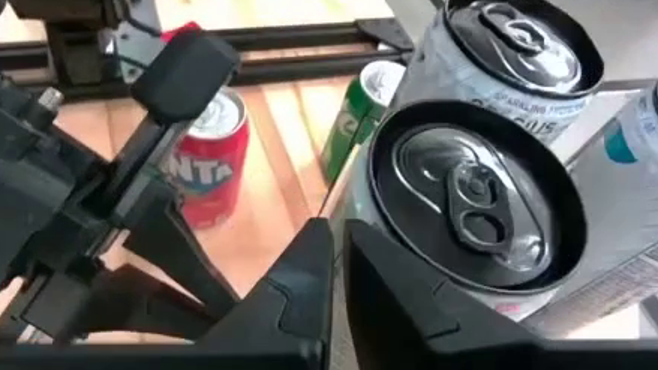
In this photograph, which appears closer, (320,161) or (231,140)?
(231,140)

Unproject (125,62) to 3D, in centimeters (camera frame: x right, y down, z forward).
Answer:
(-20.3, -12.2, 46.6)

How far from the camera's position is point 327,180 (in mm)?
478

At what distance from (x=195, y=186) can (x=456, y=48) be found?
0.257 metres

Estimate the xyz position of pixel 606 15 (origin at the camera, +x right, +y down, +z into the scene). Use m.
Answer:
(1.371, -0.841, 2.434)

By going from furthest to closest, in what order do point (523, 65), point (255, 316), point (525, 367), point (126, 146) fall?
point (126, 146) > point (523, 65) > point (255, 316) > point (525, 367)

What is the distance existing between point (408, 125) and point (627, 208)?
8.2cm

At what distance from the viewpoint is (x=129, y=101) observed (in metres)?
0.474

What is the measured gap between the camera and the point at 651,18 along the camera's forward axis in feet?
8.290

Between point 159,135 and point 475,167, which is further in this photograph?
point 159,135

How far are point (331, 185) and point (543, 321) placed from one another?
10.94 inches

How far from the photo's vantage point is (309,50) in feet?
1.887

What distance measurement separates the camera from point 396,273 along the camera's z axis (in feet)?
0.260

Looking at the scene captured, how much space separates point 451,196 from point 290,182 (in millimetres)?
352

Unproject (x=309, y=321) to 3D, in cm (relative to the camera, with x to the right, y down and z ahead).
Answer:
(-0.3, 1.8, 6.4)

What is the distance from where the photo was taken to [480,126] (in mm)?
136

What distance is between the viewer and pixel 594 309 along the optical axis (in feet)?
0.654

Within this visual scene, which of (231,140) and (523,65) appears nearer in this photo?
(523,65)

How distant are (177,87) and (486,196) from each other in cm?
11.5

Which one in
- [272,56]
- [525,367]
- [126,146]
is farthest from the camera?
[272,56]

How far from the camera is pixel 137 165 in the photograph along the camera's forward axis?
0.189m

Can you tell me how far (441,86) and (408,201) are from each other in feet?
0.161

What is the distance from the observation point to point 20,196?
12.7 cm
